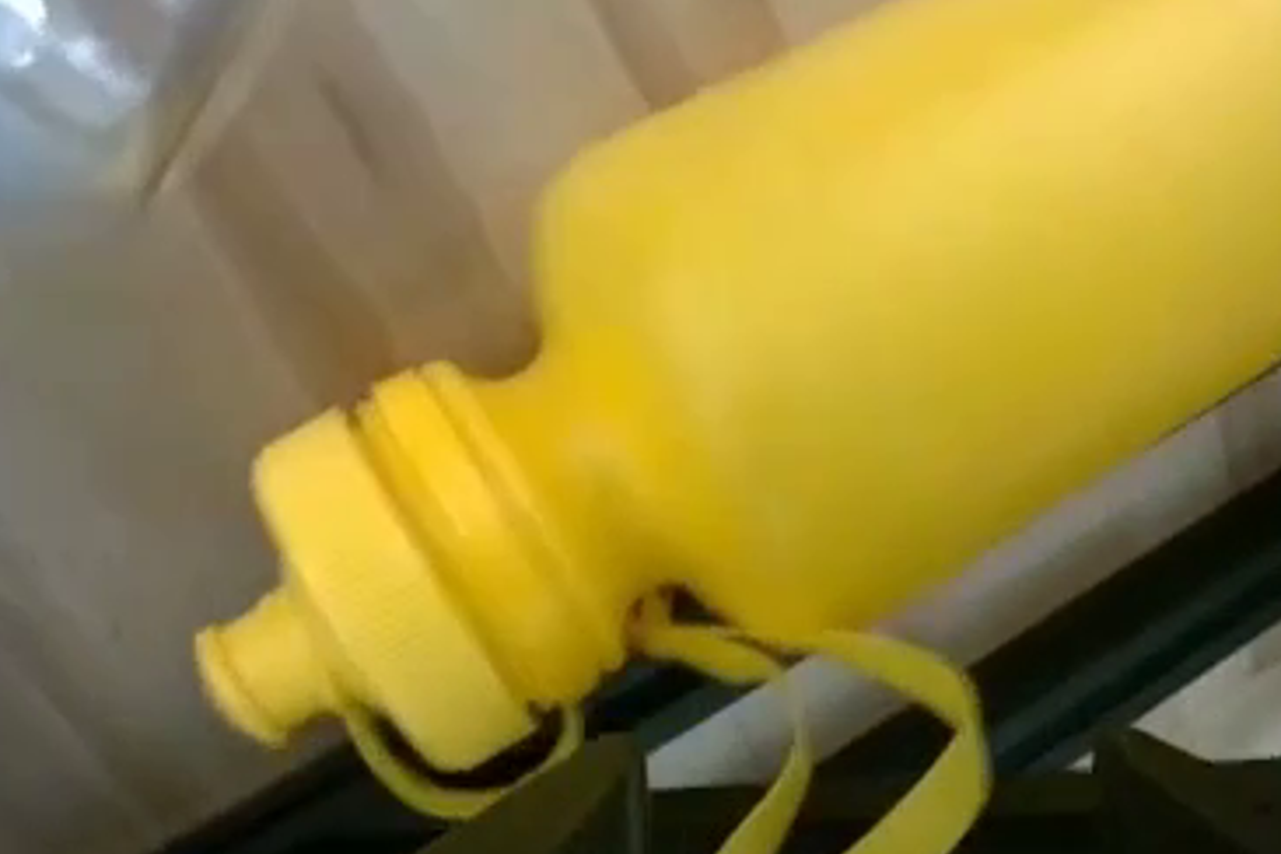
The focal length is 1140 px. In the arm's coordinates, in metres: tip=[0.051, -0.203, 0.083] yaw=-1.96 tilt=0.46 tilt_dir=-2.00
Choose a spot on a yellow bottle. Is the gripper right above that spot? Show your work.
Yellow bottle: at (932, 264)
Going straight down, the gripper lands at: (712, 619)
Error right in the picture: about 0.025 m
Error up in the picture: about 0.044 m
Picture right, in the arm's axes = (cos(yaw), sin(yaw)) = (cos(-1.96), sin(-1.96)) = (-0.379, -0.925)
Picture up, in the arm's axes = (-sin(yaw), cos(yaw)) = (0.925, -0.379)
Move = error right * picture right + error up * picture up = 0.025 * (-0.379, -0.925) + 0.044 * (0.925, -0.379) = (0.031, -0.040) m
Goal = tip + move = (0.051, -0.203) + (0.031, -0.040) = (0.082, -0.243) m
Length of the move = sqrt(0.031^2 + (-0.040)^2) = 0.051 m
Lined up (within 0.02 m)? 0.051 >= 0.02, so no
